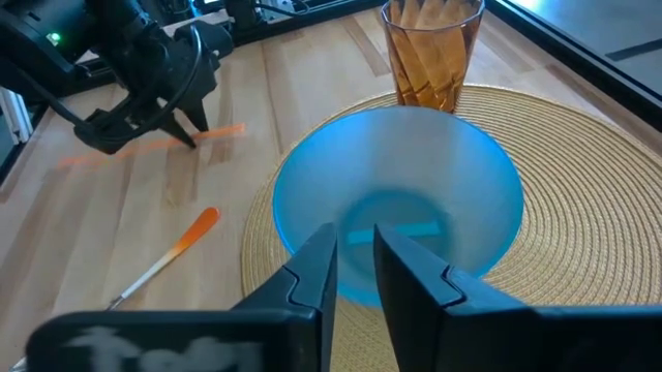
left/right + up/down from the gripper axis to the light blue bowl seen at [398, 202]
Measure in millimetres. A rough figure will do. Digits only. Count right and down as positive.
[52, 69]

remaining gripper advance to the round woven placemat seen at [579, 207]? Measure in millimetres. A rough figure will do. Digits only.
155

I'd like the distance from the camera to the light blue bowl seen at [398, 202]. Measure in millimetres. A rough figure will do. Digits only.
311

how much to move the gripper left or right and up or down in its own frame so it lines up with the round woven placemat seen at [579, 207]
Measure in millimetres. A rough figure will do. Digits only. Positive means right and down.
[195, 58]

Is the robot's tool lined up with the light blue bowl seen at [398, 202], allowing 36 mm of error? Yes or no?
no

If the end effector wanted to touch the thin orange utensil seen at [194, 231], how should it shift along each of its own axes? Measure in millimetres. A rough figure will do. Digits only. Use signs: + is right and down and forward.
[-145, 104, 197]

